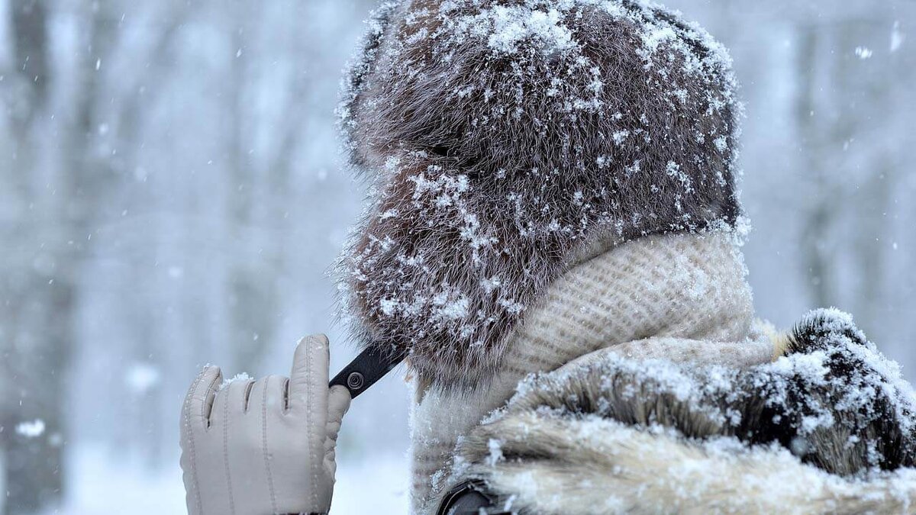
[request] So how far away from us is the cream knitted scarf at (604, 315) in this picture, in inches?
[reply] 23.2 inches.
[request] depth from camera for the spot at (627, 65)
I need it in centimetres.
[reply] 59.5 centimetres.
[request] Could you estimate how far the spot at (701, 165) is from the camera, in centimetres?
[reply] 61.1 centimetres.
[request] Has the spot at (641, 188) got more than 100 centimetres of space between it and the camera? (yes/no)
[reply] No.
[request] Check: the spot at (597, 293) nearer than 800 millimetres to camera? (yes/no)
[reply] Yes.
